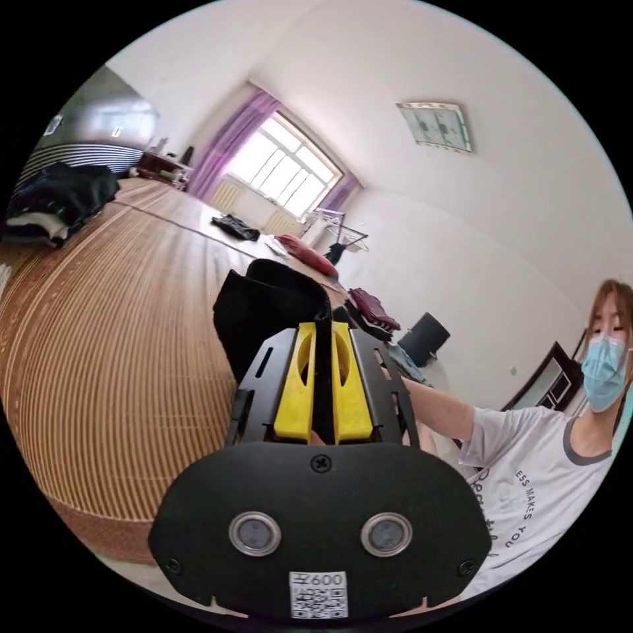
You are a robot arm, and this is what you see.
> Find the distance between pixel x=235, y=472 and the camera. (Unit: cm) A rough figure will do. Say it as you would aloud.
four centimetres
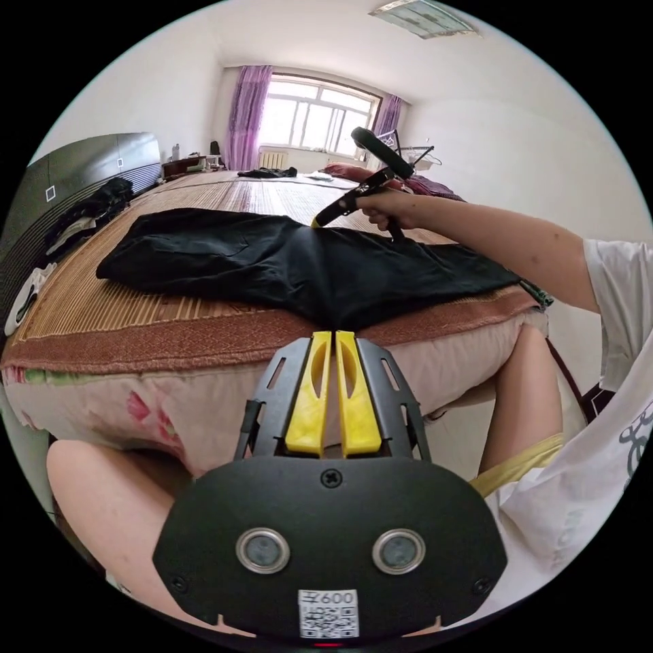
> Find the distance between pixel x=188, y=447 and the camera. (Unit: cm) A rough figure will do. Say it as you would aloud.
twenty-two centimetres
